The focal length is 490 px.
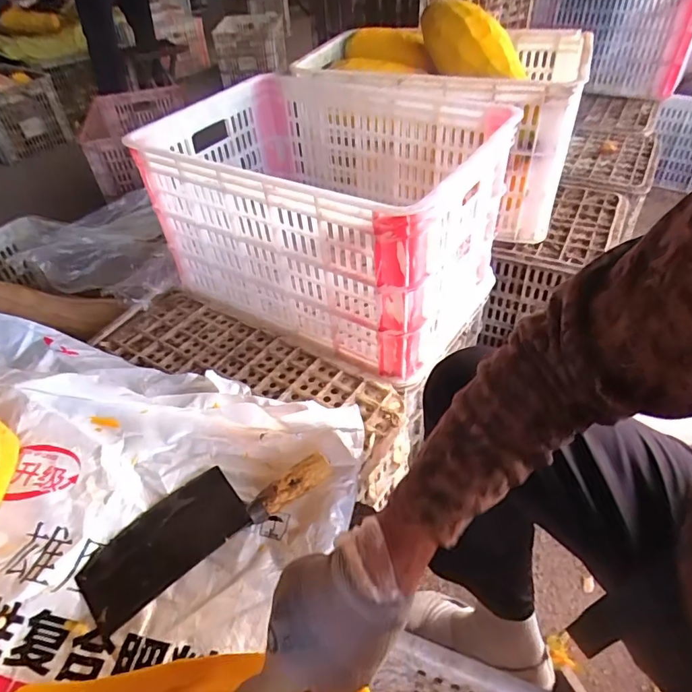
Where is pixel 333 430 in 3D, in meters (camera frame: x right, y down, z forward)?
(-0.014, 0.098, 0.570)

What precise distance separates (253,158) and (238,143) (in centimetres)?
5.9

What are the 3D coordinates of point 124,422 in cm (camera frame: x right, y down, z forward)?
(-27.8, 9.6, 61.5)

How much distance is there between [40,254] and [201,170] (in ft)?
1.658

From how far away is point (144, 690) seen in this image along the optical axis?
382 mm

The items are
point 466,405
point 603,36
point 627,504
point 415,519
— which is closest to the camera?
point 415,519

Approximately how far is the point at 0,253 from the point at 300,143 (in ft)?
2.365

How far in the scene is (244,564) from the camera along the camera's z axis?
51.0 cm

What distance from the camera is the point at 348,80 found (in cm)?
83.8

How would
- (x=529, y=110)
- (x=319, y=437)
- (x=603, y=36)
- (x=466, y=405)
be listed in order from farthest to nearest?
(x=603, y=36), (x=529, y=110), (x=319, y=437), (x=466, y=405)

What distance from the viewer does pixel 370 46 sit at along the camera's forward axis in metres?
1.015

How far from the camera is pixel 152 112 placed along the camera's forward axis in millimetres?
1935

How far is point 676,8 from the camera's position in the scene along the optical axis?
1370 mm

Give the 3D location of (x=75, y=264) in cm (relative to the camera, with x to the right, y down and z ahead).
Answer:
(-54.9, -16.6, 99.4)

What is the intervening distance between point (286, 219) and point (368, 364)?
0.829 feet

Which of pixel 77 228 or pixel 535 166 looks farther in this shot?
pixel 77 228

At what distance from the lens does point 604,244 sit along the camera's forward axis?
3.164ft

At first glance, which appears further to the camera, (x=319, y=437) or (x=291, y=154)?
(x=291, y=154)

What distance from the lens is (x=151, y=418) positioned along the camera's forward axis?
0.621 metres

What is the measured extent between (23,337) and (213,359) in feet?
0.964

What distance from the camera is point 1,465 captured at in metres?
0.547

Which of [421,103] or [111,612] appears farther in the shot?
[421,103]

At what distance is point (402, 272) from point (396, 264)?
0.013 metres
